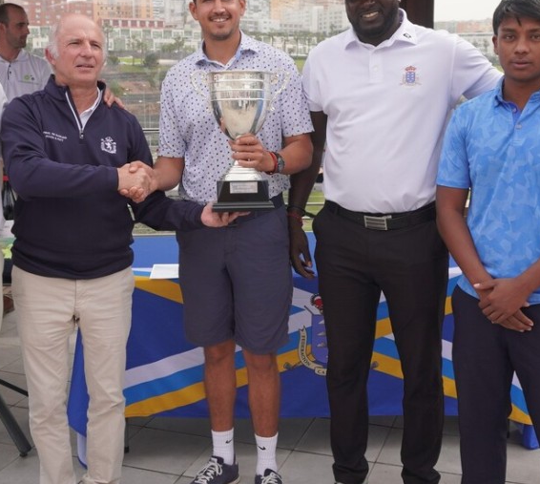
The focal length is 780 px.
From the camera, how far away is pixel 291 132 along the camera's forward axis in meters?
2.59

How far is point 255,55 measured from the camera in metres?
2.57

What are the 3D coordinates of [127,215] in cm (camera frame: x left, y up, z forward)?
(46, 9, 246)

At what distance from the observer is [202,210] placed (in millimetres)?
2480

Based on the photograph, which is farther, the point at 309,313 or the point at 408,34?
the point at 309,313

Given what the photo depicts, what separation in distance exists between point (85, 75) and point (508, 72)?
3.98 feet

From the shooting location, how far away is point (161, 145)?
8.66ft

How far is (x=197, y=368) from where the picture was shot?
3.11 metres

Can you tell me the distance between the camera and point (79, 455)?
3.00 m

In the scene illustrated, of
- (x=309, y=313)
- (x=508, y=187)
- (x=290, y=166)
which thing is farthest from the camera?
(x=309, y=313)

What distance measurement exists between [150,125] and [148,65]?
186 cm

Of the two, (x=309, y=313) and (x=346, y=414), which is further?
(x=309, y=313)

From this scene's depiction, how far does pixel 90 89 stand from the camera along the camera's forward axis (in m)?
2.37

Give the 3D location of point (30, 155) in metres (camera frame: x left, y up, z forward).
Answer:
(0.70, 0.25, 2.21)

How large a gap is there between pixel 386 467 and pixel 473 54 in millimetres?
1597

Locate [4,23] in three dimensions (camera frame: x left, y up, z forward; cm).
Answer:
(181, 148, 512)

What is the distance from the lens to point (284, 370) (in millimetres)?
3164

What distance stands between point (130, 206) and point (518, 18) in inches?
54.2

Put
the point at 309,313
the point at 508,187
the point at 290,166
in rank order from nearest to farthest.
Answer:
the point at 508,187 → the point at 290,166 → the point at 309,313

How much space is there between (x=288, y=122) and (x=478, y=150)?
0.69m

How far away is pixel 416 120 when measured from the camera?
238 cm

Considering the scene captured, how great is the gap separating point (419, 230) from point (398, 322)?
1.01 feet
